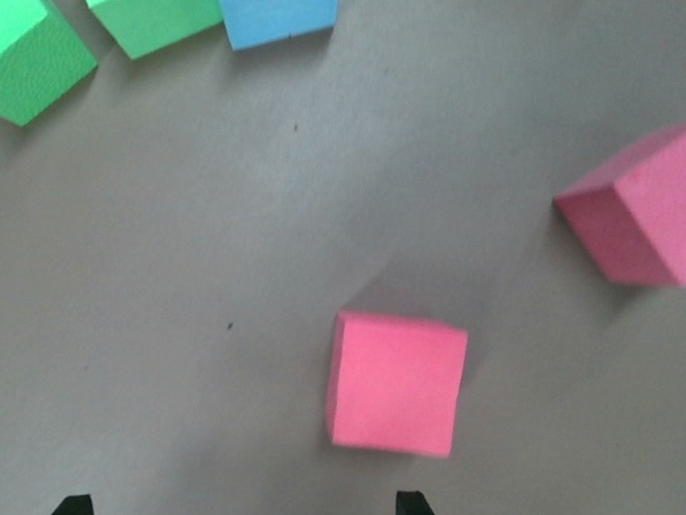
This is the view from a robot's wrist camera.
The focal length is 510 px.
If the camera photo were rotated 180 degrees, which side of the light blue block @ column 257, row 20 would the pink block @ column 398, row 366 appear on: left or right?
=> left
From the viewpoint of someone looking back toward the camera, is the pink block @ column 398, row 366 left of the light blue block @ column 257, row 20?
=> yes
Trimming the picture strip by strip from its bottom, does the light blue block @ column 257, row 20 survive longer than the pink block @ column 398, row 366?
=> yes
